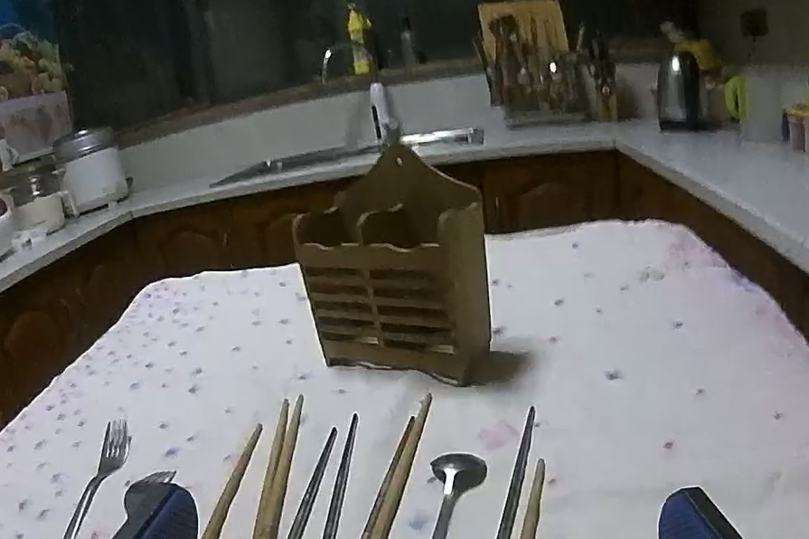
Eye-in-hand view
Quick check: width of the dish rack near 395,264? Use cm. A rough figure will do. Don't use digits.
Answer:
fifteen centimetres
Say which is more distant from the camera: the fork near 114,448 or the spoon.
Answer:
the fork
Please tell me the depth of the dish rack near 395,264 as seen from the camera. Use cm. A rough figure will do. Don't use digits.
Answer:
forty-one centimetres
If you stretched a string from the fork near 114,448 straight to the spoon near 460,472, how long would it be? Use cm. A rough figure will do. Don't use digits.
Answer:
twenty-nine centimetres
